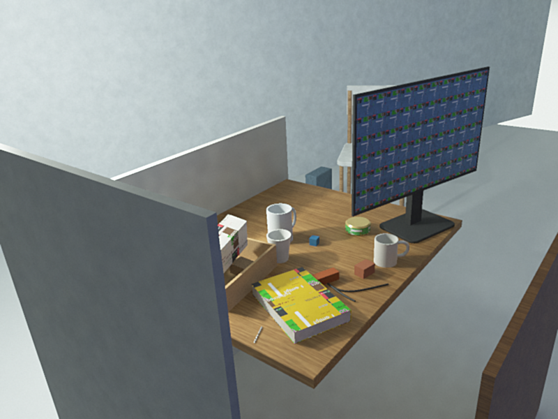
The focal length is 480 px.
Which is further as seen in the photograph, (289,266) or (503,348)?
(289,266)

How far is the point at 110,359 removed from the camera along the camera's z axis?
1060 mm

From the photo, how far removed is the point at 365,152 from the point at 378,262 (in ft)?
1.093

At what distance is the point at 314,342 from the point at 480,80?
3.434 feet

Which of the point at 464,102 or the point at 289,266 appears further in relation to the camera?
the point at 464,102

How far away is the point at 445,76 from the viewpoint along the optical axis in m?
1.499

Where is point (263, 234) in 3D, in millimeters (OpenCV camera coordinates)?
(-55, 86, 1682)

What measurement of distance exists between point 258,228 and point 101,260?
856 millimetres

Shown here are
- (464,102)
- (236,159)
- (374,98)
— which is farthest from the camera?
(236,159)

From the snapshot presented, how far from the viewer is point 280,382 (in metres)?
1.979

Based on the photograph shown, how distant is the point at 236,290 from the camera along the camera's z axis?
1.303 m

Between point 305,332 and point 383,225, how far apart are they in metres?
0.640

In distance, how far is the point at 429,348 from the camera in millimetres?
2111

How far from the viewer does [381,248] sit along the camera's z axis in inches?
56.17

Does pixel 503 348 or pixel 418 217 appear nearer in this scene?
pixel 503 348

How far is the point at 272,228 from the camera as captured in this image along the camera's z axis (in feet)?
5.213

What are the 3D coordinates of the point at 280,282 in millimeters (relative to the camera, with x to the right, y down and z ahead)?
(3, 203, 1341)

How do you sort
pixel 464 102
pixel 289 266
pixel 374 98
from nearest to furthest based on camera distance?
pixel 374 98 → pixel 289 266 → pixel 464 102

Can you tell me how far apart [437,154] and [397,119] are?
0.837 feet

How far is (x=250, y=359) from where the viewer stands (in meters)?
2.110

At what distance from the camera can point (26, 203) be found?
1035 millimetres

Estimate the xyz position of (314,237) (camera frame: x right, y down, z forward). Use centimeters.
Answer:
(11.6, 9.3, 158.6)

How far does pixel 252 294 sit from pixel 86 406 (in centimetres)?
52.8
